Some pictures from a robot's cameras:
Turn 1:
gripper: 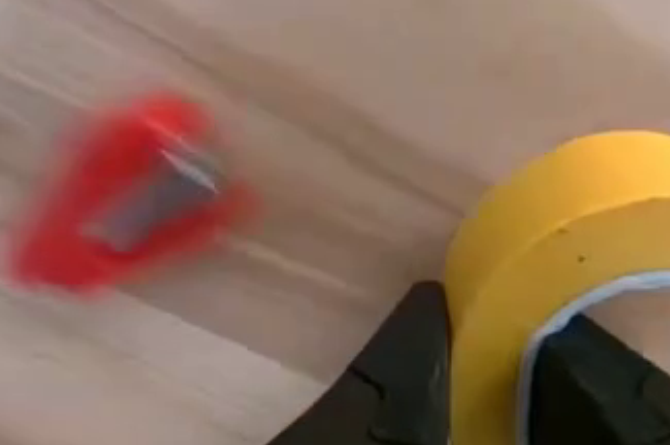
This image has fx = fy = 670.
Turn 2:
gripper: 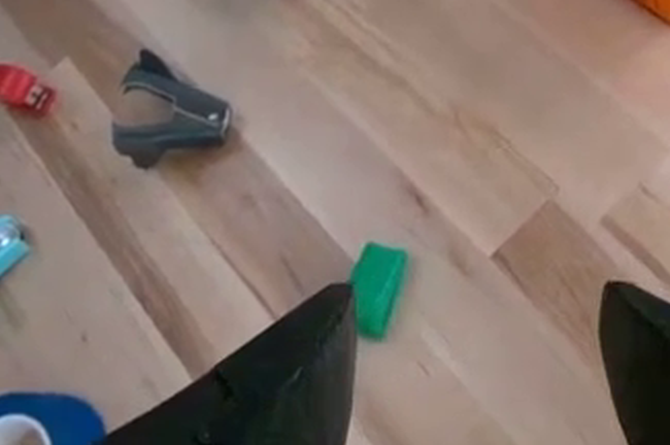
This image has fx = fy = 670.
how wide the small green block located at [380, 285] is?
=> A gripper closing on the small green block located at [380, 285] needs an opening of about 2.2 cm.
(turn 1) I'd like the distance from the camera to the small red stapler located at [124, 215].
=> Along the camera's viewing axis, the small red stapler located at [124, 215] is 12.5 cm out.
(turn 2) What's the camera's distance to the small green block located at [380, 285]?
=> The estimated depth of the small green block located at [380, 285] from the camera is 27.6 cm.
